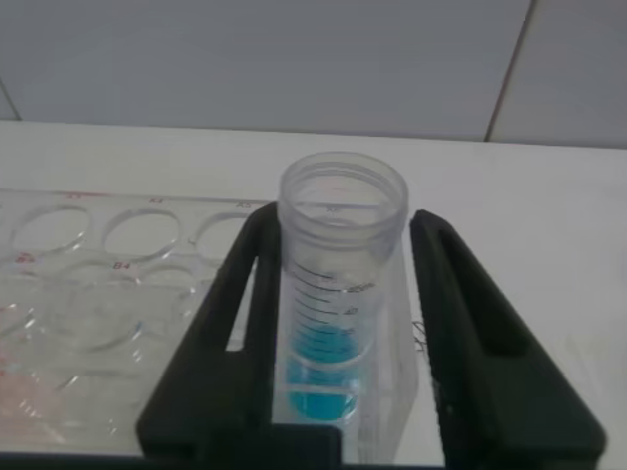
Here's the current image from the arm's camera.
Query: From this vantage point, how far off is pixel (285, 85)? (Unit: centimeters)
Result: roughly 32.9 centimeters
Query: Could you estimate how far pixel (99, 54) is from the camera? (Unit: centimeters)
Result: roughly 32.1 centimeters
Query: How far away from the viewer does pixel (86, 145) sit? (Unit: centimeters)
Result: roughly 34.2 centimeters
